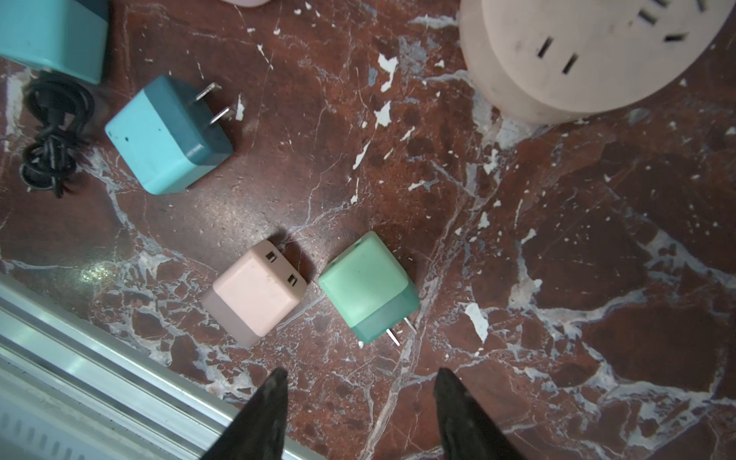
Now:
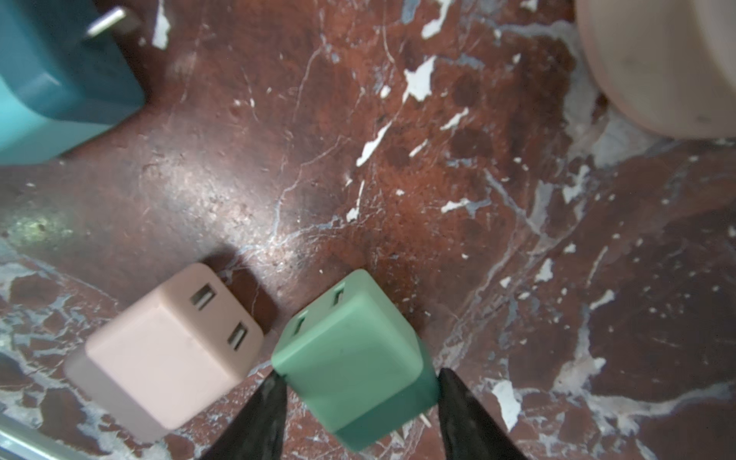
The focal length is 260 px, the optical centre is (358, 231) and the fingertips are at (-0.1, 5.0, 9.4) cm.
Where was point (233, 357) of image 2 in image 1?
[292, 288]
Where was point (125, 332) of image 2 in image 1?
[234, 276]
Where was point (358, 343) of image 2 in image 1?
[369, 266]
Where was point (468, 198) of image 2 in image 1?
[424, 180]
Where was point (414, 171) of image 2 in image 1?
[388, 167]
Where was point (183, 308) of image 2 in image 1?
[263, 260]
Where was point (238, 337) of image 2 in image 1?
[292, 281]
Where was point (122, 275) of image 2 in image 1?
[220, 254]
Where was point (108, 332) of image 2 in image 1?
[224, 277]
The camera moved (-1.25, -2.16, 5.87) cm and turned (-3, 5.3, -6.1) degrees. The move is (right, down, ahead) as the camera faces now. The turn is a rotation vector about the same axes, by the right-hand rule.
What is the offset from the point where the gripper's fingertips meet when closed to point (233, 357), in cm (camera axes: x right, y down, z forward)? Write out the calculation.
Same point in image 1: (292, 288)
Lens distortion: small
Corrected for the turn = (292, 288) rotated by (3, -5.3, 6.1) degrees = (261, 267)
Disparity in y = 267 − 357 = -90 px
Pixels from centre = 267 − 231 = 36 px
Depth = (focal length × move down − pixels from centre × move ahead) / disparity = (260 × (-2.16) − 36 × 5.87) / (-90) = (-561.6 − 211.32) / (-90) = -772.92 / (-90) = 8.6 cm
Right of the camera ≈ -4.1 cm
Down from the camera ≈ 3.9 cm
From the fingertips = (right, down, depth) − fingertips = (-4.1, 3.9, 8.6) − (-0.1, 5.0, 9.4) = (-4.0, -1.1, -0.8) cm
Between the fingers? maybe
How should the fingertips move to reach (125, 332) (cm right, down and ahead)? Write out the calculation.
Same point in image 1: (234, 276)
Lens distortion: small
Corrected for the turn = (234, 276) rotated by (3, -5.3, 6.1) degrees = (200, 249)
Disparity in y = 249 − 332 = -83 px
Pixels from centre = 249 − 231 = 18 px
Depth = (focal length × move down − pixels from centre × move ahead) / disparity = (260 × (-2.16) − 18 × 5.87) / (-83) = (-561.6 − 105.66) / (-83) = -667.26 / (-83) = 8.0 cm
Right of the camera ≈ -7.2 cm
Down from the camera ≈ 2.9 cm
From the fingertips = (right, down, depth) − fingertips = (-7.2, 2.9, 8.0) − (-0.1, 5.0, 9.4) = (-7.1, -2.1, -1.4) cm
Between the fingers? no
